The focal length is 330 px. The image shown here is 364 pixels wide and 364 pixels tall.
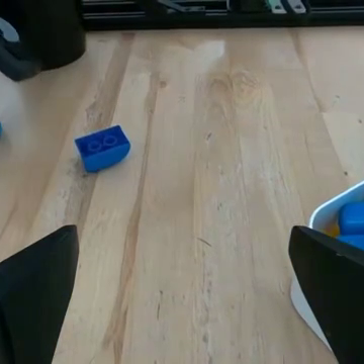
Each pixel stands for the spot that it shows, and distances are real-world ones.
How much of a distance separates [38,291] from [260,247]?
0.710 feet

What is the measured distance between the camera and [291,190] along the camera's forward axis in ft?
1.001

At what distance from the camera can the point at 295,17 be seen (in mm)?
502

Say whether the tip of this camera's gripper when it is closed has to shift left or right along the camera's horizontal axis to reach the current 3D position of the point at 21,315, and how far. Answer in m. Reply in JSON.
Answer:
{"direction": "left", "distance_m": 0.036}

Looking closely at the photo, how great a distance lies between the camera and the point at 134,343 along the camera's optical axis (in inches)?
8.60

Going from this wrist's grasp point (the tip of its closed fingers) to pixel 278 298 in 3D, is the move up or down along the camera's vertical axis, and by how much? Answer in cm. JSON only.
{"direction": "down", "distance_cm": 6.4}

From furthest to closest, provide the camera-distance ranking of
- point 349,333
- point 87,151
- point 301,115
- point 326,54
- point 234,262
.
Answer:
point 326,54 → point 301,115 → point 87,151 → point 234,262 → point 349,333

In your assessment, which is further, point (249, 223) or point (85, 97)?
point (85, 97)

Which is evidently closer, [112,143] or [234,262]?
[234,262]

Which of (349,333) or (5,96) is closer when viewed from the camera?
(349,333)

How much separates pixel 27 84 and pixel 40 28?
7.4 centimetres

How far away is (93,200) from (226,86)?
0.225 m

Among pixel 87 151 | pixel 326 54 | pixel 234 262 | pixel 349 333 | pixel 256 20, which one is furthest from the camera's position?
pixel 256 20

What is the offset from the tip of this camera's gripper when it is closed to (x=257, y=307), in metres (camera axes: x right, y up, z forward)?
(0.051, -0.070, 0.126)

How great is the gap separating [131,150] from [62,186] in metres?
0.078

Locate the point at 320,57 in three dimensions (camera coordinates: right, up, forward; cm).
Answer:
(18.5, 16.8, 45.5)

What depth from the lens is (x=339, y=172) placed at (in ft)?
1.046

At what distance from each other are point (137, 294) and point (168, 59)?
334 mm

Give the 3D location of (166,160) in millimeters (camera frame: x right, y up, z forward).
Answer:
(-16, 22, 330)

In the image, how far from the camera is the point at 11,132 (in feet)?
1.173

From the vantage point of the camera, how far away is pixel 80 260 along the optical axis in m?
0.257

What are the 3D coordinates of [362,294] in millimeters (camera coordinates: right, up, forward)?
(41, -26, 78)

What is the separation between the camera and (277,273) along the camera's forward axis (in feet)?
0.829

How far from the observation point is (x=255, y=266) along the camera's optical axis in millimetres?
256

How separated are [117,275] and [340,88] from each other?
0.341 m

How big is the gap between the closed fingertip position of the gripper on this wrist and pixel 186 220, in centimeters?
17.4

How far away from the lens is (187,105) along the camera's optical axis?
1.270 ft
